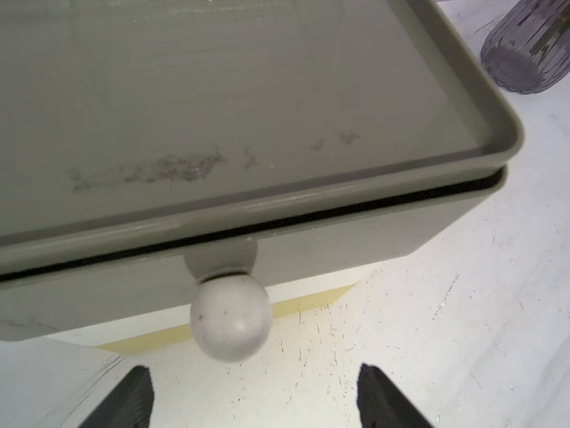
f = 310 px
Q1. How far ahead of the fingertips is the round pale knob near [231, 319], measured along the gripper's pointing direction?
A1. 1.2 cm.

